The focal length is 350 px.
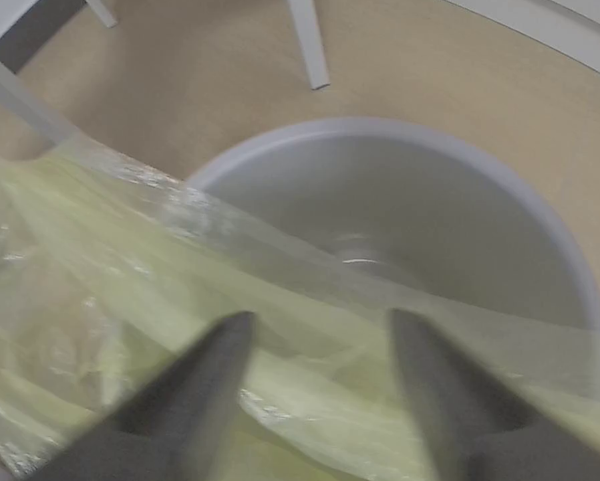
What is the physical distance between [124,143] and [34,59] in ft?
1.454

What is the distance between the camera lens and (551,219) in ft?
0.443

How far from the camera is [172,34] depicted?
1.746 feet

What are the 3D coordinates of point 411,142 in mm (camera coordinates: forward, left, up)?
(156, -54, 45)

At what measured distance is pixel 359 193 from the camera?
0.202 m

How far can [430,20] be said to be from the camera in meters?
0.438

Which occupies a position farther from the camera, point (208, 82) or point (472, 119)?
point (208, 82)

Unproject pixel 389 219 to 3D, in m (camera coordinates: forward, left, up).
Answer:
(0.218, -0.057, 0.012)

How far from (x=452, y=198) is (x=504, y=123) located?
30.4 cm

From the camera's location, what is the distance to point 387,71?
1.419 feet

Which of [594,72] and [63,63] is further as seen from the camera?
[63,63]

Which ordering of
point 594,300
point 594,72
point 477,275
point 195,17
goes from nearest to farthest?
point 594,300 < point 477,275 < point 594,72 < point 195,17

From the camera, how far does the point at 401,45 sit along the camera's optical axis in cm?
43.7

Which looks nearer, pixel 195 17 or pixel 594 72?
pixel 594 72

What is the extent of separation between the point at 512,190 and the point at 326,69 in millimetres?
386

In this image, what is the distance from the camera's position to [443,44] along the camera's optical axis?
424mm

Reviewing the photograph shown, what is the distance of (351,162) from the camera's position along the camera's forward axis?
0.179 meters

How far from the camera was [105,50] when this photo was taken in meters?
0.560

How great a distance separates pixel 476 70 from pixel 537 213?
0.374 metres

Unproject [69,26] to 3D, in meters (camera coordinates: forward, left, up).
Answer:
(0.614, 0.555, 0.456)

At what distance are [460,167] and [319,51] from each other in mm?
304

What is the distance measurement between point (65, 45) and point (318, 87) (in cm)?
60.5

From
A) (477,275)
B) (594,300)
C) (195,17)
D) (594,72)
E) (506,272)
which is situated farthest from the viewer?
(195,17)
